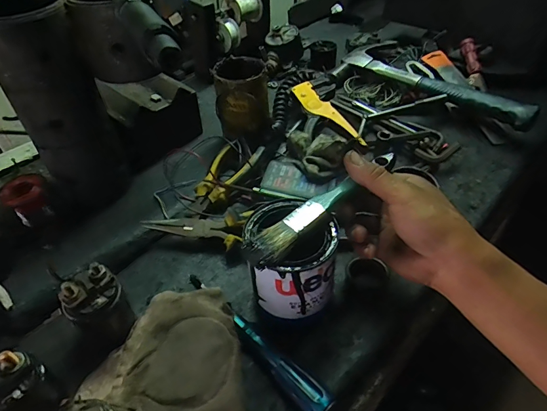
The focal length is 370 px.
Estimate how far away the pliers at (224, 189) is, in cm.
48.9
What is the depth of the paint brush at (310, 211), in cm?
33.7
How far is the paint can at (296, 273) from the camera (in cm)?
35.4
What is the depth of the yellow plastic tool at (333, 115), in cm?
55.2
